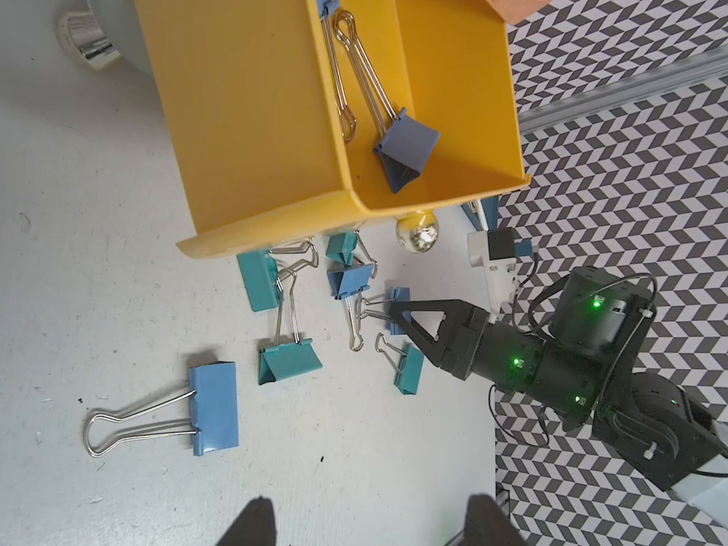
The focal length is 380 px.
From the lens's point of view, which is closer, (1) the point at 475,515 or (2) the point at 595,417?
(1) the point at 475,515

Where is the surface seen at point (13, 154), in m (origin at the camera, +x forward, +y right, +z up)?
(0.176, -0.167, 0.053)

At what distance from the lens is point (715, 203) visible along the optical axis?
681mm

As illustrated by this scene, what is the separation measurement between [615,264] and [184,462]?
2.606ft

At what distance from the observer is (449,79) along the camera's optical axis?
0.937 ft

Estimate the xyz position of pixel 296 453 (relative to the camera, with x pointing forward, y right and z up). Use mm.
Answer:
(313, -56, -142)

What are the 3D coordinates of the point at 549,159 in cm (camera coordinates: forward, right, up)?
(82.9, 38.7, 22.1)

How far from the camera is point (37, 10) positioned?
0.189 m

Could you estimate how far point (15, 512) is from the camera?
164 mm

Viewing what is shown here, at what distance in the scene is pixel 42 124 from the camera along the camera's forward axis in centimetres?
18.6

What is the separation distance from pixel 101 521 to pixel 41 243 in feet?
0.455

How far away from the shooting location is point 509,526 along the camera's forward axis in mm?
80

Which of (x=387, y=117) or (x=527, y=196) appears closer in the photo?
(x=387, y=117)

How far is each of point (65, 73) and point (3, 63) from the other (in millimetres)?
26

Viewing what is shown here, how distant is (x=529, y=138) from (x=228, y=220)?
0.869 meters

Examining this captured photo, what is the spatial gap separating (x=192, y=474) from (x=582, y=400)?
0.315 m

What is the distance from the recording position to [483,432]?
0.686m

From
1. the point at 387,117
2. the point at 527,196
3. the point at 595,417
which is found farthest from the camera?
the point at 527,196

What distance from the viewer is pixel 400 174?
258 mm

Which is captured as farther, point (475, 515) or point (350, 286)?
point (350, 286)

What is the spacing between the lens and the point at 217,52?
115 mm

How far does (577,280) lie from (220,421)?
30.1 cm

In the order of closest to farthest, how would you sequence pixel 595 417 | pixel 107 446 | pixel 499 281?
pixel 107 446, pixel 595 417, pixel 499 281
